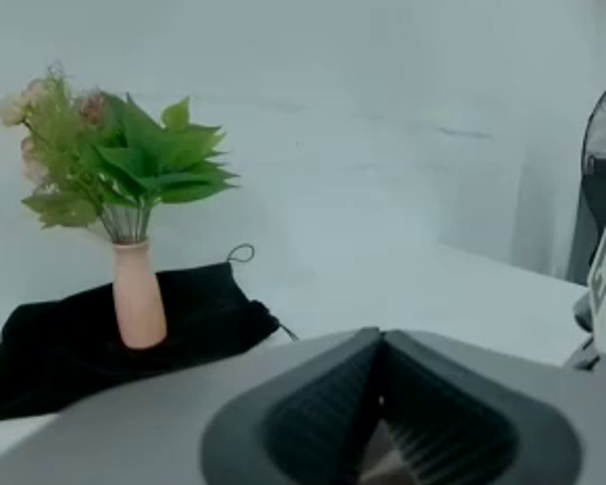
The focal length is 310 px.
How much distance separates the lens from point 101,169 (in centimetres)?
26.9

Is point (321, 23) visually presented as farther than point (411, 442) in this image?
Yes

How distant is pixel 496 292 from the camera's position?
19.88 inches

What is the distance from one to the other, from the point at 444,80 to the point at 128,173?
746mm

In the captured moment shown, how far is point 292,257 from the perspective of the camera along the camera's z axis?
2.035ft

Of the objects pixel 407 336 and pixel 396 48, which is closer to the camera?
pixel 407 336

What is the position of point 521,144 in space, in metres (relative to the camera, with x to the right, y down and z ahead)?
(0.813, -0.348, 0.946)

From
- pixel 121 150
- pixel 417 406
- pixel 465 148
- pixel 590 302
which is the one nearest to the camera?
pixel 417 406

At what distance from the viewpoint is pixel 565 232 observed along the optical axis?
4.708 feet

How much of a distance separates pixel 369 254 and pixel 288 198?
24.5 cm

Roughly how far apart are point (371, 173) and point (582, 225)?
1867 mm

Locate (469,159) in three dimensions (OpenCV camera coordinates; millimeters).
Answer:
(481, -234, 802)

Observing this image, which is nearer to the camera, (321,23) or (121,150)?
(121,150)

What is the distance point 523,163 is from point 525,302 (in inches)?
31.95

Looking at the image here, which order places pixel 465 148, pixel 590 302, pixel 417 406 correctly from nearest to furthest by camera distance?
pixel 417 406
pixel 590 302
pixel 465 148

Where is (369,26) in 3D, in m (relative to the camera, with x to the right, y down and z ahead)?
(0.120, -0.446, 0.540)

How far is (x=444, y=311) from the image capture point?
1.526 feet

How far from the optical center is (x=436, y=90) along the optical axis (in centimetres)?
67.2

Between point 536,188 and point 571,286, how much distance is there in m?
0.83

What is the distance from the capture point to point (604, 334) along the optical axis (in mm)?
109

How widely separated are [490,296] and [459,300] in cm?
6.3

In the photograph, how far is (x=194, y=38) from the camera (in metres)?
0.43

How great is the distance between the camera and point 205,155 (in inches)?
13.38
